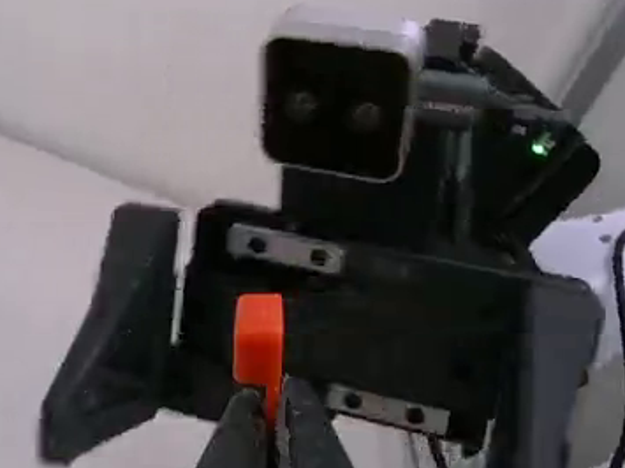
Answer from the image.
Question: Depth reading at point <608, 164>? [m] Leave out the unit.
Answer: 0.930

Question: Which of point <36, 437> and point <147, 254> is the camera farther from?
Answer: point <36, 437>

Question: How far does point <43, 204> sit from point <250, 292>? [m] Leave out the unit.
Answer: 0.692

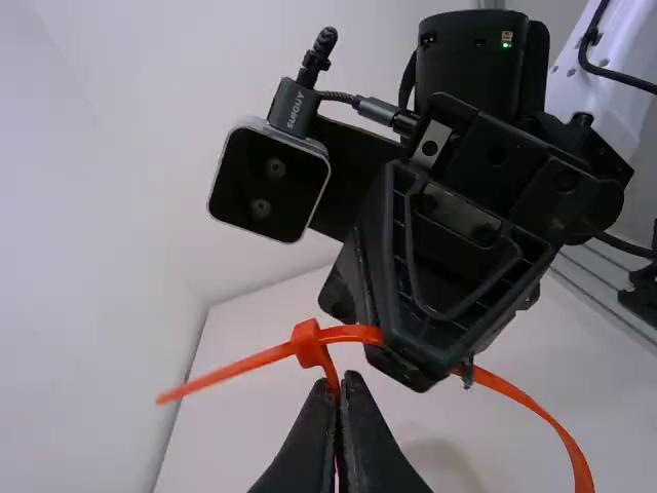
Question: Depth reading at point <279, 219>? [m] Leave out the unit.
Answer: 0.165

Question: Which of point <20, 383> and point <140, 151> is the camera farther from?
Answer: point <140, 151>

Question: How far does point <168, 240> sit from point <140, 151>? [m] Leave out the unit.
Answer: 0.202

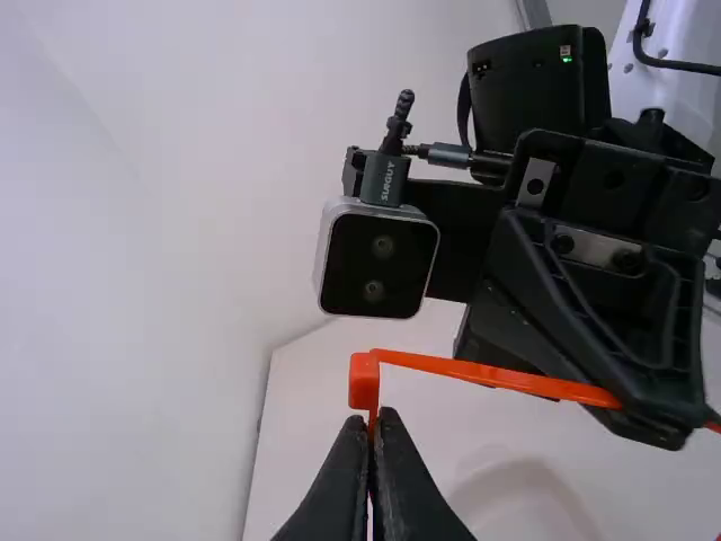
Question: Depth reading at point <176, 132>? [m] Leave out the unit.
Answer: 0.818

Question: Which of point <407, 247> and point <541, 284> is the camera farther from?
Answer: point <407, 247>

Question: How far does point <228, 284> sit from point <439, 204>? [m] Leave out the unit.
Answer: 0.847

